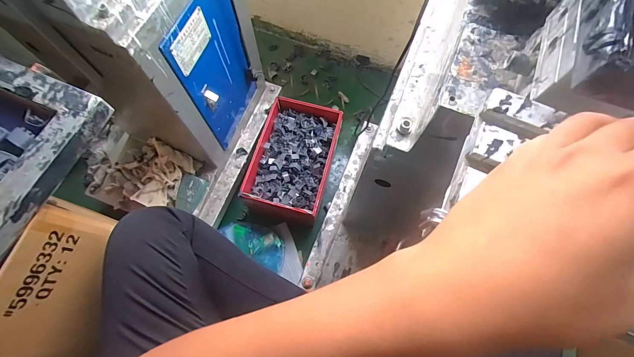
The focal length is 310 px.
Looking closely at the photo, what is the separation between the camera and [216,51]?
0.747 m

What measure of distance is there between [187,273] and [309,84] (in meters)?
0.929

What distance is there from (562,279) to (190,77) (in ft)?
2.362

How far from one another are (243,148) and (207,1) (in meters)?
0.468

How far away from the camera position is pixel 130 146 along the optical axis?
3.338ft

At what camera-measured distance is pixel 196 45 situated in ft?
2.155

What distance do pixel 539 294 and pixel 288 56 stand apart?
1.310m

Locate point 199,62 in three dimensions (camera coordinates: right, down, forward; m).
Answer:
(-0.263, -0.257, 0.685)

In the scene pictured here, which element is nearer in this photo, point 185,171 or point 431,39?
point 431,39

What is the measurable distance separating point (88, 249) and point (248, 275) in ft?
0.806

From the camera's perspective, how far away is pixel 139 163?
0.910 meters

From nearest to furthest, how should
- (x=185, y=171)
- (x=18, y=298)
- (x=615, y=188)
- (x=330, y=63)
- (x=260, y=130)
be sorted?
(x=615, y=188) → (x=18, y=298) → (x=185, y=171) → (x=260, y=130) → (x=330, y=63)

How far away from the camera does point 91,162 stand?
103.3 cm

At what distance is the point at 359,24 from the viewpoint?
1.126 m

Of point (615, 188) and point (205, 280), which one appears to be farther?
point (205, 280)

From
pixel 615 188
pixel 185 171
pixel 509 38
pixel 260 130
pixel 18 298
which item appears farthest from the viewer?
pixel 260 130

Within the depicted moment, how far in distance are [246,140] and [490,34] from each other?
0.836 m

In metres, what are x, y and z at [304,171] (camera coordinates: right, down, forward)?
(-0.040, -0.022, 1.009)

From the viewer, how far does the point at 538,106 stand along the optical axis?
205 mm

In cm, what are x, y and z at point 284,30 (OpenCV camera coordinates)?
(-14.1, -63.9, 133.0)

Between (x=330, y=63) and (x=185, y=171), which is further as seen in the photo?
(x=330, y=63)

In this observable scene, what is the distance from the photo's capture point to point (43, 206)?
1.283 ft

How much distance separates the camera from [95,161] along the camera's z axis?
1029 millimetres
